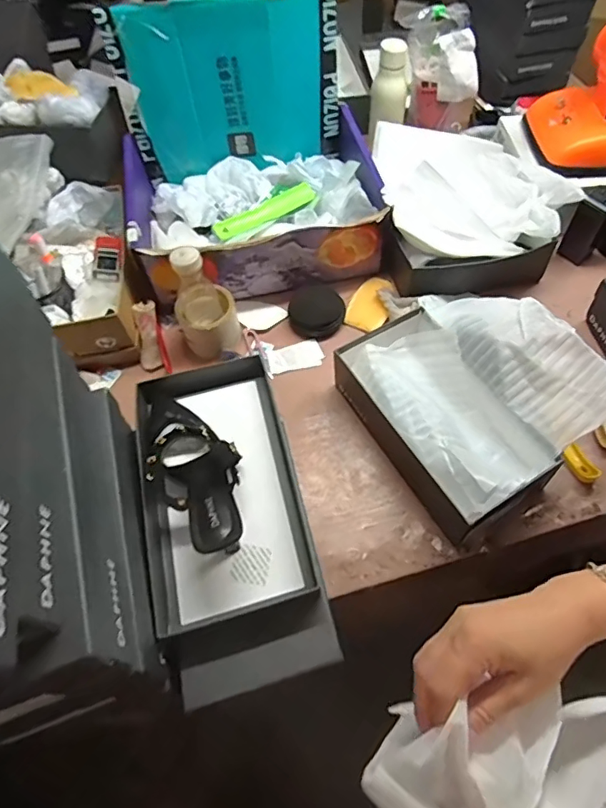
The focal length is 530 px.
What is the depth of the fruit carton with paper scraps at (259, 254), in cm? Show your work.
Edges: (126, 227), (381, 191)
True size ≈ 44.6 cm
Size in the image = √((381 − 126)² + (227 − 191)²) = 258 px
Depth = focal length × true size ÷ size in the image = 530 × 44.6 ÷ 258 = 91.6 cm
